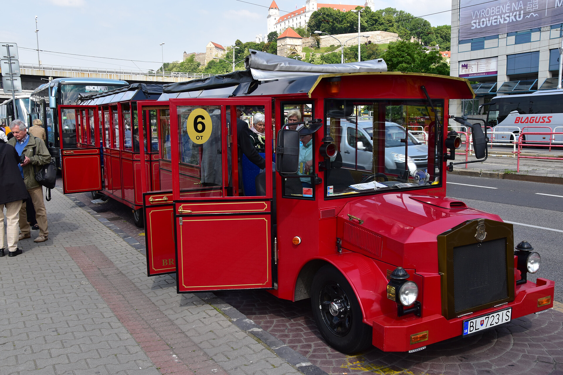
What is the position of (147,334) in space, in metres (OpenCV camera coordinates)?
(-1.27, 1.39, 4.29)

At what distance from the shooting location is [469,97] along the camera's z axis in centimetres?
474

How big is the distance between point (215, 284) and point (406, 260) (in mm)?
1966

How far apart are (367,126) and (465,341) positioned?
215 cm

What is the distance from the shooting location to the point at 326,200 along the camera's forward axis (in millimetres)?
4039

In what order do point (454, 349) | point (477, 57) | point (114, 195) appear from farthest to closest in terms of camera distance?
point (477, 57)
point (114, 195)
point (454, 349)

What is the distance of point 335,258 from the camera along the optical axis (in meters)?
3.91

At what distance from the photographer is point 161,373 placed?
3.56 meters

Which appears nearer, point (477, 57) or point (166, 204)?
point (166, 204)

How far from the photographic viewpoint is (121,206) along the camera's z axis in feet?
37.1

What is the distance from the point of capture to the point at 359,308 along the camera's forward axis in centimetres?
347

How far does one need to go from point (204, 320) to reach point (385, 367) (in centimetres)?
185

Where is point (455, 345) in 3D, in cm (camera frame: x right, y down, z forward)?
(153, 139, 399)

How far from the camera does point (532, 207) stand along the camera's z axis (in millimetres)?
9844

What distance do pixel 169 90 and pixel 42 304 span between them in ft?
12.1

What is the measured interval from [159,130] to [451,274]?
6179 millimetres

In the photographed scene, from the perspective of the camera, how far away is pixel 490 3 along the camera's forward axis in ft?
118

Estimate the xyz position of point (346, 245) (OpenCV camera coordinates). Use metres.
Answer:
(0.58, 0.51, 4.02)

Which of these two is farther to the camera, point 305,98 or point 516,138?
point 516,138

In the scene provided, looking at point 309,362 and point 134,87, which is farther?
point 134,87

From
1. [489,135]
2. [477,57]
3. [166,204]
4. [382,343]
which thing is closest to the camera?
[382,343]

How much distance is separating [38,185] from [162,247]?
3.58m

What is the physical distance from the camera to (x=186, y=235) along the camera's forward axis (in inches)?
173
